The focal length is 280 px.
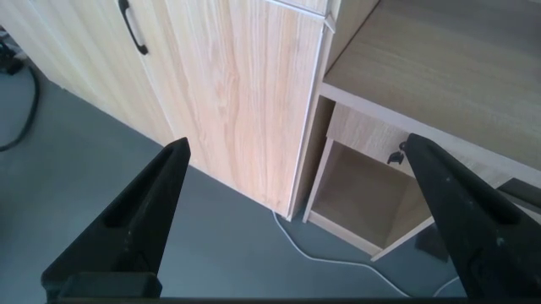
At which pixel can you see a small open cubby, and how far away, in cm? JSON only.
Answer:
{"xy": [355, 190], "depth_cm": 96.6}

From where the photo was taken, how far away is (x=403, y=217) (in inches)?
32.95

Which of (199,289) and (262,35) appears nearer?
(262,35)

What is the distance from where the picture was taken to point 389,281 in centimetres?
95.8

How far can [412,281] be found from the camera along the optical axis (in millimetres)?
964

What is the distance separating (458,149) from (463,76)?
14.6 cm

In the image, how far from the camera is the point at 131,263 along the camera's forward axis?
0.078m

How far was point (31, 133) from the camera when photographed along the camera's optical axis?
1.200m

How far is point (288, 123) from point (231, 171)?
15.18 inches

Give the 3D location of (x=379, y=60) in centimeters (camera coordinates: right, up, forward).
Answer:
(19.0, 16.8, 48.1)

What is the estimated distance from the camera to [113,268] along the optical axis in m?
0.070

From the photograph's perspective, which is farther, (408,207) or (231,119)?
(408,207)

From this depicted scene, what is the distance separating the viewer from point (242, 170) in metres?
0.830

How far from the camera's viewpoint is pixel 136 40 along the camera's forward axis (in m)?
0.566

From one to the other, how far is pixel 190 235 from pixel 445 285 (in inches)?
35.59

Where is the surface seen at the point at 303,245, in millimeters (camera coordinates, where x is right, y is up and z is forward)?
(121, -312, 995)

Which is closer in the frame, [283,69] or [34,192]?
[283,69]

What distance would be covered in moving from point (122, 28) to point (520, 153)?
0.739m
